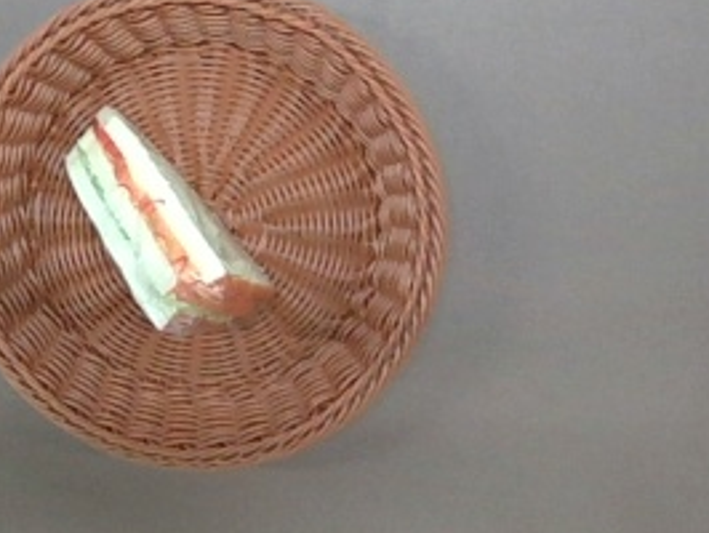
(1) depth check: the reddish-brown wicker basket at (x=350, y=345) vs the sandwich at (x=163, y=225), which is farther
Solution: the reddish-brown wicker basket
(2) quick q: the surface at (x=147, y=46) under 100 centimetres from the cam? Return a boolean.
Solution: true
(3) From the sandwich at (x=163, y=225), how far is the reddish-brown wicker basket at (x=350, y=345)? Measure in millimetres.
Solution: about 155 millimetres
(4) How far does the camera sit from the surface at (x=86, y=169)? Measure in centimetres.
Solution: about 59.8 centimetres
